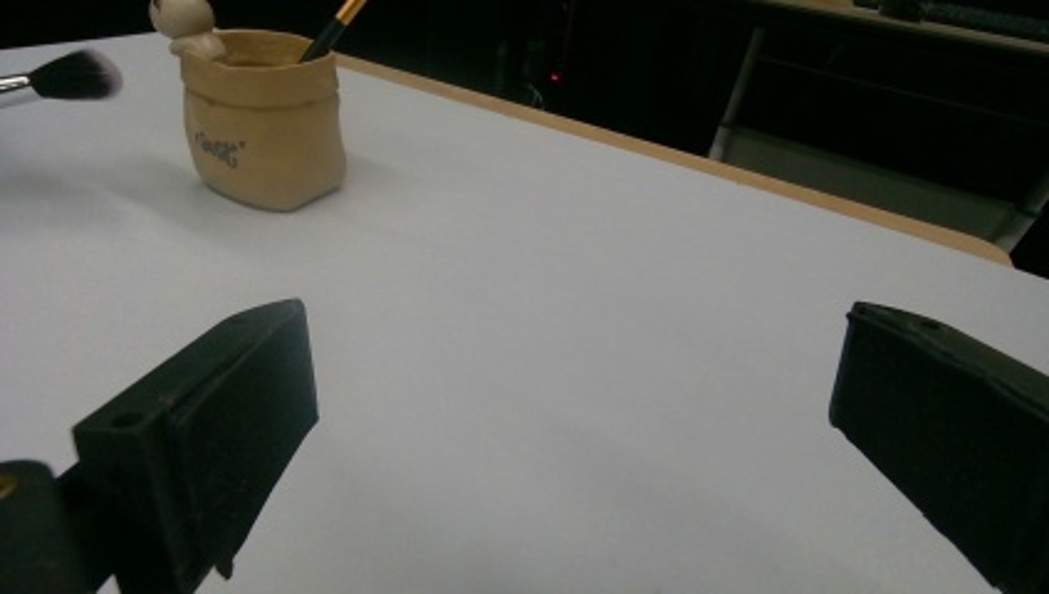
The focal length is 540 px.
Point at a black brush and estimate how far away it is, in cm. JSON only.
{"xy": [82, 75], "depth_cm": 25.5}
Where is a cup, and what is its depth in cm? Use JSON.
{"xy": [261, 102], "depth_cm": 25.9}
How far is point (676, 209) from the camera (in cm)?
35.5
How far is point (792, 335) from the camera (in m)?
0.257
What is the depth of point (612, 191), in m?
0.365
